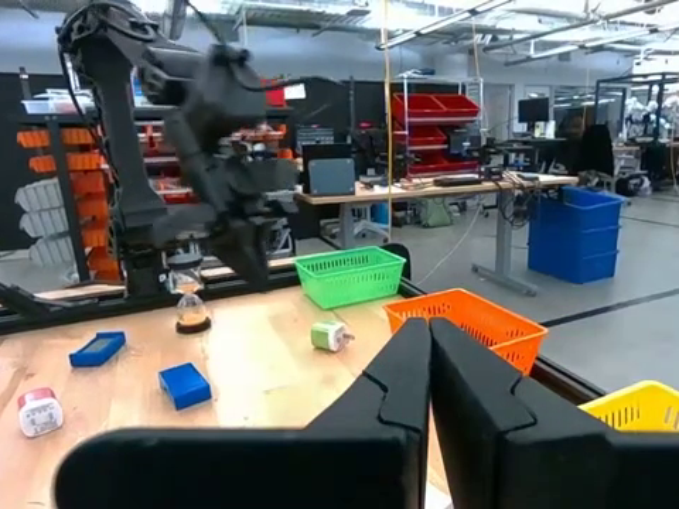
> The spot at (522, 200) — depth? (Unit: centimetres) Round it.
296 cm
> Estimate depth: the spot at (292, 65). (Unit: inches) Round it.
180 in
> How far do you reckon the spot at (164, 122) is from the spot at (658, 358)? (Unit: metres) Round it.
2.20 m
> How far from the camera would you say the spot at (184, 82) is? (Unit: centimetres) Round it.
47 cm
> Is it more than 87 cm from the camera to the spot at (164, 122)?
no
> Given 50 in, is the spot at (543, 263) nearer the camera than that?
no
